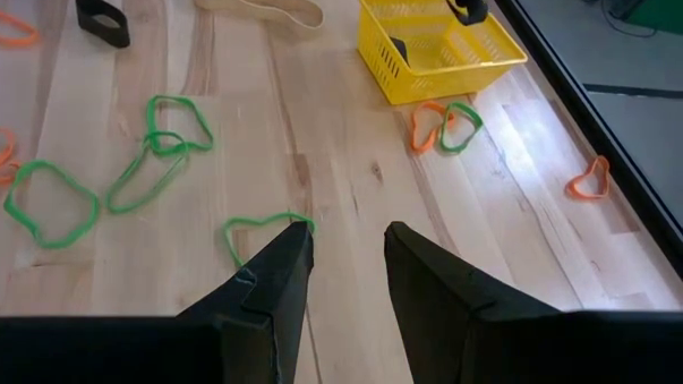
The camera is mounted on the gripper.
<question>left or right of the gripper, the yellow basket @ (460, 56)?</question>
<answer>right</answer>
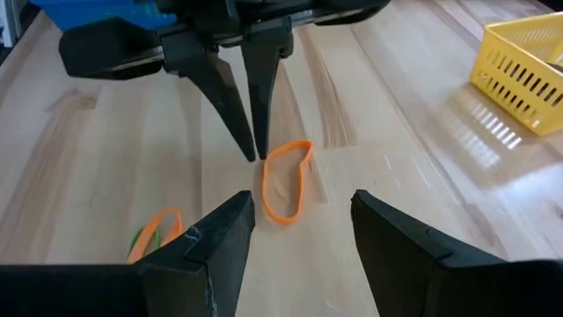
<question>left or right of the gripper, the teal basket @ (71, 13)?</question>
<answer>left</answer>
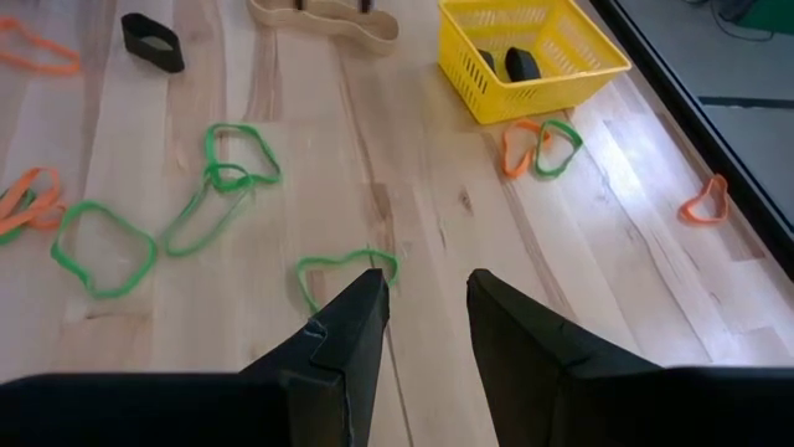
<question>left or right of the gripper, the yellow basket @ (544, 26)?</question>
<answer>right</answer>
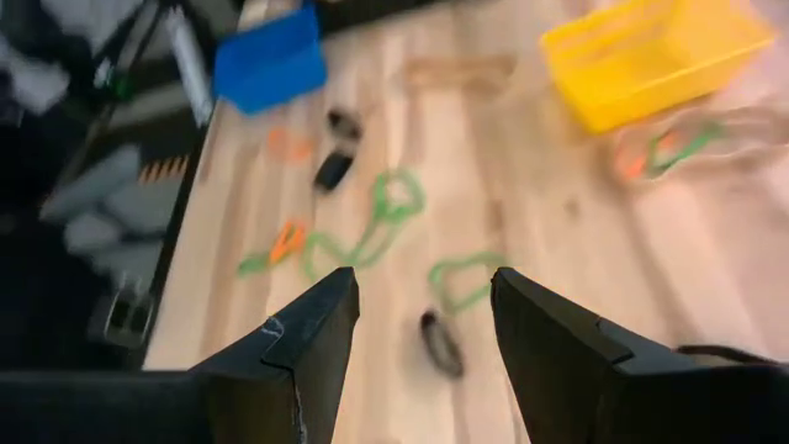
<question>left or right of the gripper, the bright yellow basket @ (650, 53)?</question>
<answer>right</answer>
